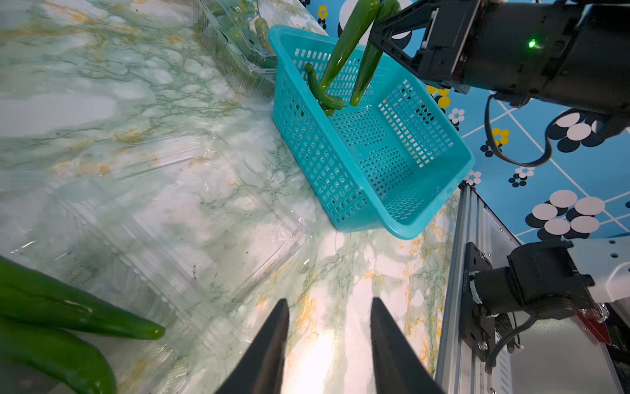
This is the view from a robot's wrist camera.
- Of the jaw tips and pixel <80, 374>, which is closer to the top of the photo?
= the jaw tips
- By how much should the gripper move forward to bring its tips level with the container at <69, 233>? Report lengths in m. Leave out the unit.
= 0.067
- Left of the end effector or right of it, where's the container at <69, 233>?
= left
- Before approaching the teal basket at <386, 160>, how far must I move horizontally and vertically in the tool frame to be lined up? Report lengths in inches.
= 4.8 right, then 2.8 down
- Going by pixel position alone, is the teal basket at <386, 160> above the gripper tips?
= yes
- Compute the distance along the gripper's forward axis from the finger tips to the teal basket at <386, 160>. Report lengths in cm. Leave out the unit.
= 35.3
